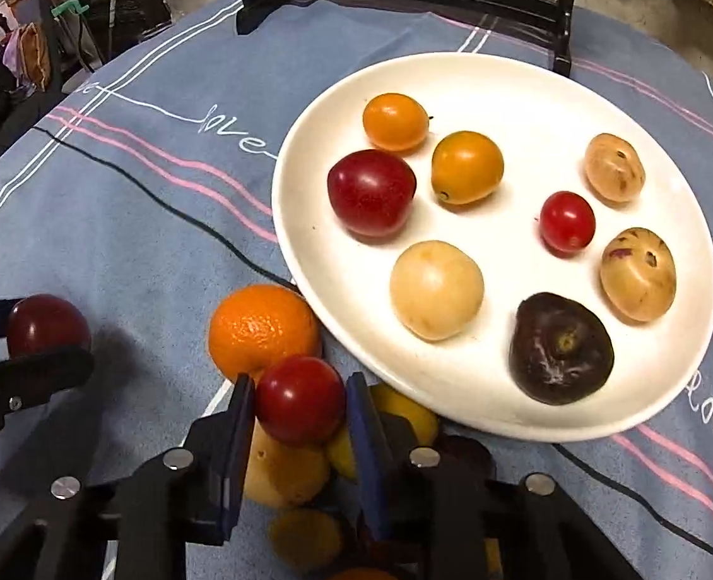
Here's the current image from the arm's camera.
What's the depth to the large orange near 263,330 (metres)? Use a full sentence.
The large orange near 263,330 sits 0.137 m from the camera.
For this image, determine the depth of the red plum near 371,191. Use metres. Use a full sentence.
Relative to the camera, the red plum near 371,191 sits at a depth of 0.165 m.
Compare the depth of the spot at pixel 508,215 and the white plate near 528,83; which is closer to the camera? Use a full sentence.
Of the spot at pixel 508,215 and the white plate near 528,83, the camera is closer to the spot at pixel 508,215.
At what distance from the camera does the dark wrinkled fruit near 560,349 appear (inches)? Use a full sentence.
In this image, the depth of the dark wrinkled fruit near 560,349 is roughly 5.3 in.
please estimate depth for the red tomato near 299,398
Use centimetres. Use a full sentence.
From where the picture was taken, the red tomato near 299,398 is about 11.0 cm away.
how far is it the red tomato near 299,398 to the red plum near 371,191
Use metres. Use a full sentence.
Measured in 3D, the distance from the red tomato near 299,398 to the red plum near 371,191 is 0.095 m.
